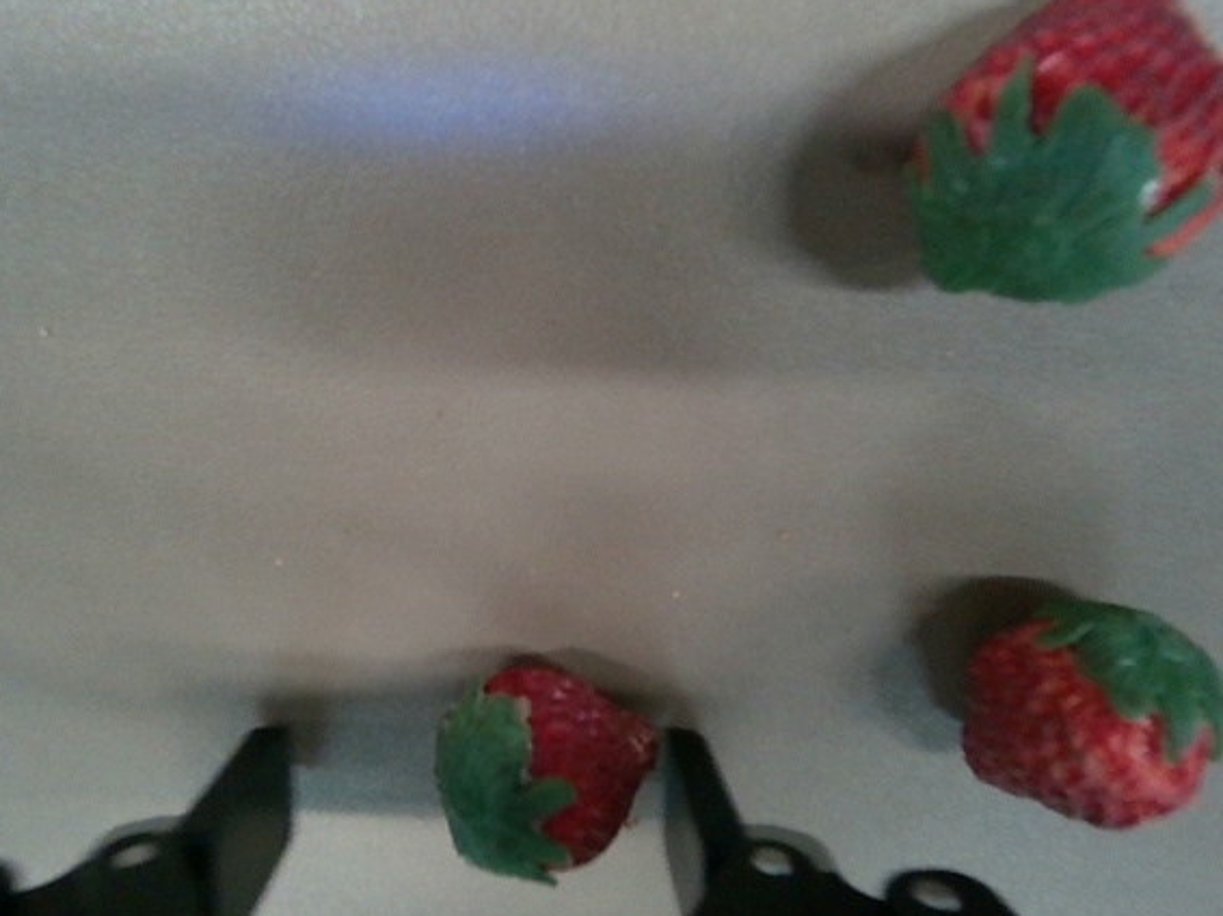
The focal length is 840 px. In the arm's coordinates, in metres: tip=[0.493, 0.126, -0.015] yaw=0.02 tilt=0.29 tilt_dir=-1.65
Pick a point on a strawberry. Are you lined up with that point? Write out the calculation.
Strawberry: pixel (1062, 171)
Going straight down, the gripper lands at: (481, 765)
Gap right in the picture ≈ 0.063 m
Gap up in the picture ≈ 0.114 m
Picture right, in the arm's axes = (cos(yaw), sin(yaw)) = (cos(0.02), sin(0.02)) = (1.000, 0.020)
Picture up, in the arm's axes = (-sin(yaw), cos(yaw)) = (-0.020, 1.000)
Move = gap right × picture right + gap up × picture up = 0.063 × (1.000, 0.020) + 0.114 × (-0.020, 1.000) = (0.061, 0.115) m
Goal = tip + move = (0.493, 0.126) + (0.061, 0.115) = (0.554, 0.241) m
Distance to move = √(0.061² + 0.115²) = 0.130 m
Lined up (within 0.02 m)? 0.130 ≥ 0.02, so no
